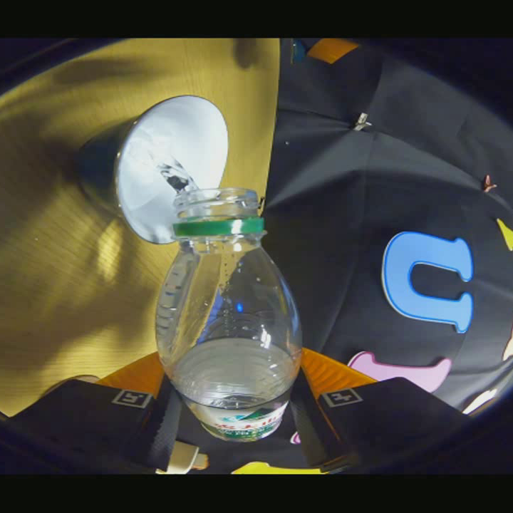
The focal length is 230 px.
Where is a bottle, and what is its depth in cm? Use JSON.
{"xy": [228, 319], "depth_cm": 8.6}
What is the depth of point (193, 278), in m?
0.087
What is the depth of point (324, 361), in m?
0.114
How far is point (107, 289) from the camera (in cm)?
14.4
